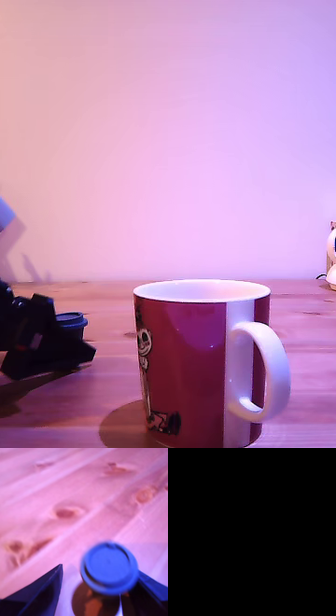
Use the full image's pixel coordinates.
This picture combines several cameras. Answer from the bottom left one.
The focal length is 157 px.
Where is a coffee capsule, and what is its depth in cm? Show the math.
Pixel: (109, 567)
Edges: (90, 549), (130, 589)
Span in the image = sqrt((130 - 90)^2 + (589 - 549)^2) = 57 px
Actual span: about 3.4 cm
Depth = focal length * actual span / span in the image = 157 * 3.4 / 57 = 9.4 cm
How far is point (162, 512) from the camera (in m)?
0.190
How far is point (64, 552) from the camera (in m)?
0.155
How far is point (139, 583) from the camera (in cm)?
9.5
